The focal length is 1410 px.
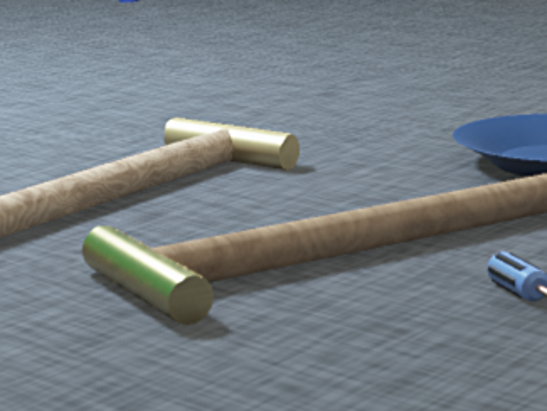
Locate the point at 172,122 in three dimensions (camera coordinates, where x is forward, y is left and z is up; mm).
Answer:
(1095, 78, 65)

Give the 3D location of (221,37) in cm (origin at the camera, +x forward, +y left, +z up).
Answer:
(166.3, 6.1, 19.7)

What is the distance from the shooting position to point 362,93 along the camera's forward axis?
1320mm

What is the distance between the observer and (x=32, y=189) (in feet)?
2.966

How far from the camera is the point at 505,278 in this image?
0.761 m

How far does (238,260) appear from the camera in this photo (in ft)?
2.590

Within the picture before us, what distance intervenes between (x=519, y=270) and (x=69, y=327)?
240 mm

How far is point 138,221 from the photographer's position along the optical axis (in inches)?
36.20

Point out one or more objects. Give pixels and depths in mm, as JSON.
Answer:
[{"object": "screwdriver", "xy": [536, 287], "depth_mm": 748}, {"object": "hammer", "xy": [90, 189], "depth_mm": 935}]

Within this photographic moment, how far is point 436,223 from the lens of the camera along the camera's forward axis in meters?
0.858

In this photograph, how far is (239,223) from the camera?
2.990 feet

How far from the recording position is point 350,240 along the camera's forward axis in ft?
2.713
